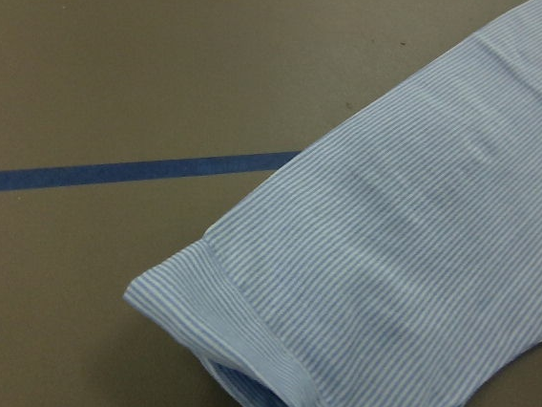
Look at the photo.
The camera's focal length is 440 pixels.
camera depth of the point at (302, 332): 7.1 inches.
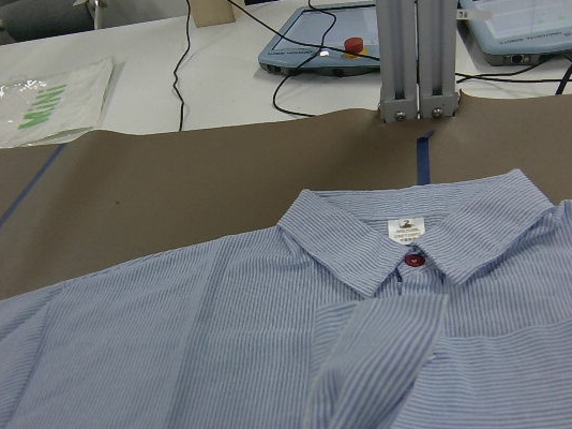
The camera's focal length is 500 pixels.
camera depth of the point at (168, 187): 18.4 inches.
